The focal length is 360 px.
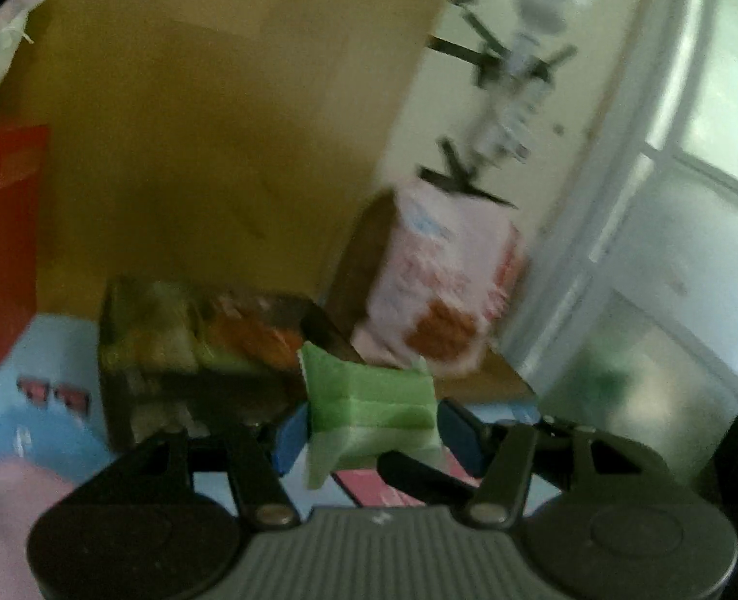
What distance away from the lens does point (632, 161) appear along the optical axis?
515mm

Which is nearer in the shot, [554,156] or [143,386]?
[143,386]

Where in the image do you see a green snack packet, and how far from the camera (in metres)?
(372,400), 0.145 metres

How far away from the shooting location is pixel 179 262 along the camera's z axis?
1.168 feet

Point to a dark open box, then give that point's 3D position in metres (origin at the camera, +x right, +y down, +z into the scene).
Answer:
(187, 346), at (-0.123, 0.030, 0.221)

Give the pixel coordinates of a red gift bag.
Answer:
(8, 240)

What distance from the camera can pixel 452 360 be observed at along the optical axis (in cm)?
47.9

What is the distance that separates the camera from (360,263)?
46.0 cm

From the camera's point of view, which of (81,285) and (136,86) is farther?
(81,285)

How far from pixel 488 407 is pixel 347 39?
488mm

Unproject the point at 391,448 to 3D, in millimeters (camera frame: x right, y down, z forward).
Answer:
(10, 63, 146)

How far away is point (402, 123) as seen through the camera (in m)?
0.40

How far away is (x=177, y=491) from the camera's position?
0.196ft

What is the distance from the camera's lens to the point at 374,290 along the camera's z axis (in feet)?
1.45

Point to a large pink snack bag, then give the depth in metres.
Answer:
(445, 288), 0.436 metres

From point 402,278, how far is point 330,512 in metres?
0.38

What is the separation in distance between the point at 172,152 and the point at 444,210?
315mm

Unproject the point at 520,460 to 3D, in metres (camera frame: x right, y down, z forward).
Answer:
(0.036, 0.037, 0.074)

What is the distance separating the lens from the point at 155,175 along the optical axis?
0.975 ft

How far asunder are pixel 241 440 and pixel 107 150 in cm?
33.3

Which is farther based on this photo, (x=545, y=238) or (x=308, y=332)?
(x=545, y=238)

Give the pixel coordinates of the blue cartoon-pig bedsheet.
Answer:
(47, 425)
